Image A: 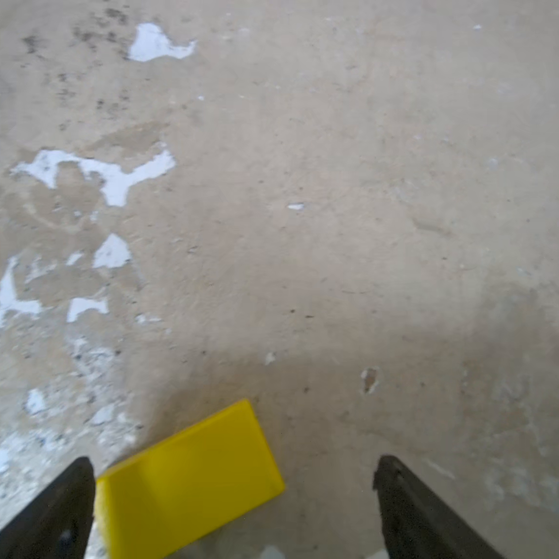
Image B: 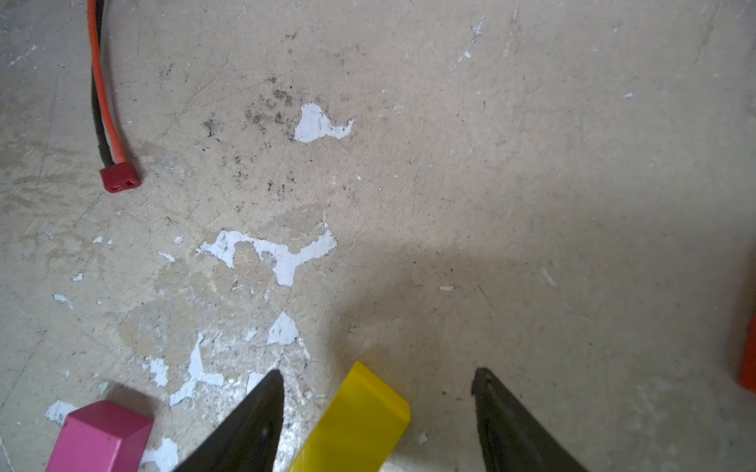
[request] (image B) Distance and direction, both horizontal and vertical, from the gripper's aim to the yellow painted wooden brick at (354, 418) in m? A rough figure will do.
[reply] Just 0.01 metres to the left and 0.02 metres down.
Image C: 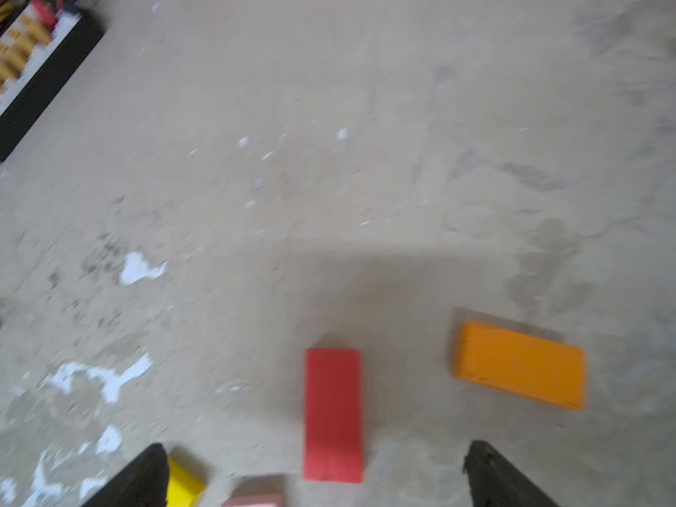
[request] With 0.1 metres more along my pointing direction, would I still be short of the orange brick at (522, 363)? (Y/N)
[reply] N
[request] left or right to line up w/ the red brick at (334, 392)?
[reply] The answer is right.
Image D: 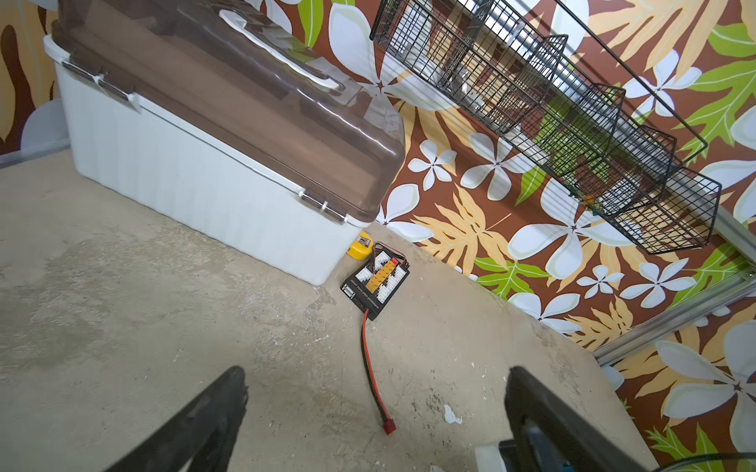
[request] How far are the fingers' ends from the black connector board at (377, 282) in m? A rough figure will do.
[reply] Distance is 0.32 metres.
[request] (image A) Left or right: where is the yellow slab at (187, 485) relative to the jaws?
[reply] Left, as far as I can tell.
